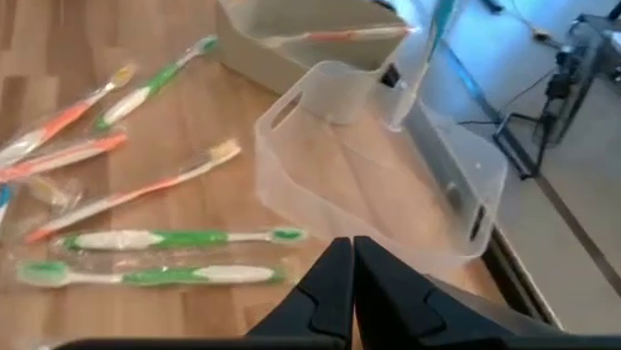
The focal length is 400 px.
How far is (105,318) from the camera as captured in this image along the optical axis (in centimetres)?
27.6

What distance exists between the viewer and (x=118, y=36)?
0.46 meters

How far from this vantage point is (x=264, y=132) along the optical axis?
1.089 ft

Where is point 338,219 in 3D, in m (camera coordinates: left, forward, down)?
(-0.023, 0.320, 0.036)

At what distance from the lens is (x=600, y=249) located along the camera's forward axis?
1.62 meters

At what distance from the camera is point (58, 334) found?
264 millimetres

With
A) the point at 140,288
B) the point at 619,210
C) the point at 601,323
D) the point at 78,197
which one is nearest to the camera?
the point at 140,288

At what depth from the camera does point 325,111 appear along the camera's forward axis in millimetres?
439

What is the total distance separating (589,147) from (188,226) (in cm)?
233.7

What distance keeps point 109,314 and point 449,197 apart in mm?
321

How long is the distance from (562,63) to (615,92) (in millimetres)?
1244

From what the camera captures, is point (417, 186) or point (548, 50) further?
point (548, 50)

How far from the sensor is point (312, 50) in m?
0.48

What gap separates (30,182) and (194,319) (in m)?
0.17

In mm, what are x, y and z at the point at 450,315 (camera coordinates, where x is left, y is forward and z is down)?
(-22, 62, 22)

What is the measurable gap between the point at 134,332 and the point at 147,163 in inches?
5.87

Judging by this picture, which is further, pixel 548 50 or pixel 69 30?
pixel 548 50

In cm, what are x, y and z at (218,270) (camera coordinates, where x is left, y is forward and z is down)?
(7.1, 31.0, 7.4)

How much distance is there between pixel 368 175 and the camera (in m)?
0.41

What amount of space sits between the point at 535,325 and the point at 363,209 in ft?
0.57

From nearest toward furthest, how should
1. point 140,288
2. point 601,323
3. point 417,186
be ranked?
point 140,288
point 417,186
point 601,323

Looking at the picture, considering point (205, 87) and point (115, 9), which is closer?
point (205, 87)

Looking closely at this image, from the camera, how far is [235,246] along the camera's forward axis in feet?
1.08
